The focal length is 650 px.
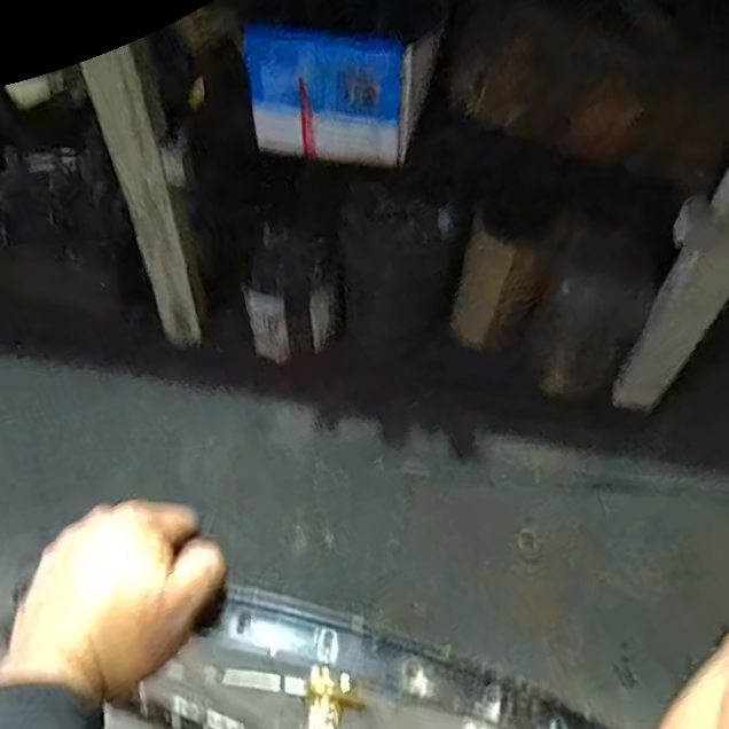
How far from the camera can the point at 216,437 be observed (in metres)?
1.05

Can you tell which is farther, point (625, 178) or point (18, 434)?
point (18, 434)

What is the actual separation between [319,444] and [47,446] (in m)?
0.44

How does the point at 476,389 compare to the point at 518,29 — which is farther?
the point at 476,389

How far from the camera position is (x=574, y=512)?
989mm

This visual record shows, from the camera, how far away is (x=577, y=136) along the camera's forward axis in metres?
0.79

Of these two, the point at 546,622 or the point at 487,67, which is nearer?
the point at 487,67

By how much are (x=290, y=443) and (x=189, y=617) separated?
2.285ft

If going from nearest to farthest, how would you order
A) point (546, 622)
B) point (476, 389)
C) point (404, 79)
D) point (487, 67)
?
point (404, 79), point (487, 67), point (546, 622), point (476, 389)

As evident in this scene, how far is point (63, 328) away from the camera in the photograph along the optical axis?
3.593 ft

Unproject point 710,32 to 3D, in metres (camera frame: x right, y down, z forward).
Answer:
(0.342, -0.328, 0.644)

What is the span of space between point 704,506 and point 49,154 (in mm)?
1172

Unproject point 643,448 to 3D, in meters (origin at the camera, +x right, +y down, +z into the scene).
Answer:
(0.433, 0.131, 1.010)

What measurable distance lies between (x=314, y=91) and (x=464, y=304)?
39.8 centimetres

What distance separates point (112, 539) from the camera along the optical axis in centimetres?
36.3

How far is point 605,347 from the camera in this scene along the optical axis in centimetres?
94.8

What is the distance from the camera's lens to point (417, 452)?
1.06 meters

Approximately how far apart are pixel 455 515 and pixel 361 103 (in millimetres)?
613

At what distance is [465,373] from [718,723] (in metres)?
0.61

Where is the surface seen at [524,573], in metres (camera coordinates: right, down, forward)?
(0.235, 0.307, 0.956)

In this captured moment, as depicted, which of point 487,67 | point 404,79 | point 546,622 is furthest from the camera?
point 546,622

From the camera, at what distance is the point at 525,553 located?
0.97 metres

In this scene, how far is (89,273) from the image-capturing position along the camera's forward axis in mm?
1072
